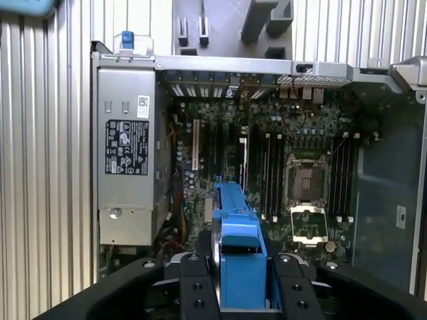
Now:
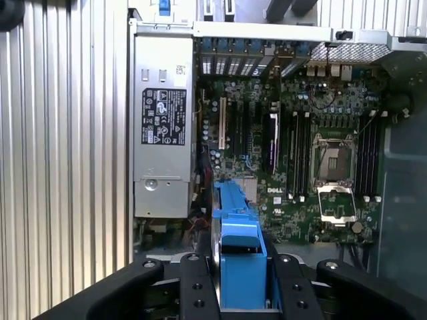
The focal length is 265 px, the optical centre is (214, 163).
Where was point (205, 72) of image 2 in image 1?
[178, 95]
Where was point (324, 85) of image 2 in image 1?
[297, 106]
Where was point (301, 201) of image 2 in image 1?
[274, 221]
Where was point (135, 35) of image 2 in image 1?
[97, 68]
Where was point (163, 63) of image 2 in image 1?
[126, 95]
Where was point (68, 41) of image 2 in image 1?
[45, 62]
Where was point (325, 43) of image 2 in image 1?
[287, 75]
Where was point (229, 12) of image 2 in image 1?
[203, 34]
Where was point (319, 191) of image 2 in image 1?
[292, 211]
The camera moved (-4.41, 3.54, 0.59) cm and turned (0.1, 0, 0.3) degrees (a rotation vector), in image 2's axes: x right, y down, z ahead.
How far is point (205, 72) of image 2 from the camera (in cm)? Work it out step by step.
Same point in image 1: (178, 95)
Lens distortion: small
Corrected for the turn = (178, 95) rotated by (-0.1, 0, -0.3) degrees = (178, 96)
Parallax in x = 178 − 205 = -27 px
Pixels from centre = 178 − 214 = -36 px
Depth = (focal length × move right − pixels from centre × move ahead) / parallax = (265 × (-4.41) − (-36) × 0.59) / (-27) = (-1168.65 − (-21.24)) / (-27) = -1147.41 / (-27) = 42.5 cm
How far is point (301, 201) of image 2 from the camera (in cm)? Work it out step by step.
Same point in image 1: (274, 221)
Lens distortion: small
Corrected for the turn = (274, 221) rotated by (-0.1, 0, -0.3) degrees = (274, 221)
Parallax in x = 274 − 301 = -27 px
Pixels from centre = 274 − 214 = 60 px
Depth = (focal length × move right − pixels from centre × move ahead) / parallax = (265 × (-4.41) − 60 × 0.59) / (-27) = (-1168.65 − 35.4) / (-27) = -1204.05 / (-27) = 44.6 cm
